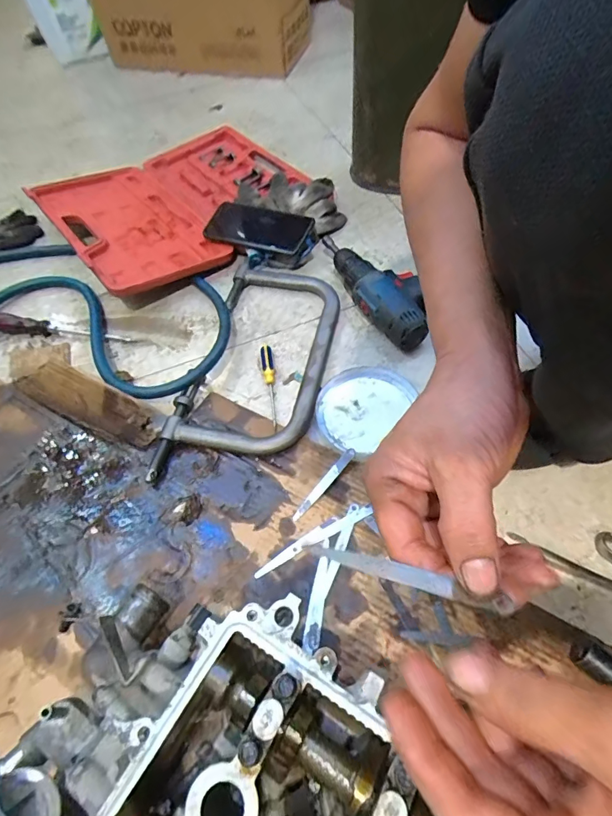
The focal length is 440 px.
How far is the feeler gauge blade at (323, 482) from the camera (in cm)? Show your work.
Edge pixels: (353, 450), (293, 522)
Actual size across the line of sight ≈ 10.0 cm
Size in pixels = √((353 − 293)² + (522 − 450)²) = 94 px
Distance = focal length × actual size ÷ size in pixels = 440 × 10.0 ÷ 94 = 46.8 cm
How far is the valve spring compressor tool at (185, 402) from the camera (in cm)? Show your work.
Edge pixels: (261, 266), (154, 485)
Actual size across the line of sight ≈ 31.3 cm
Size in pixels = √((261 − 154)² + (485 − 266)²) = 244 px
Distance = focal length × actual size ÷ size in pixels = 440 × 31.3 ÷ 244 = 56.4 cm
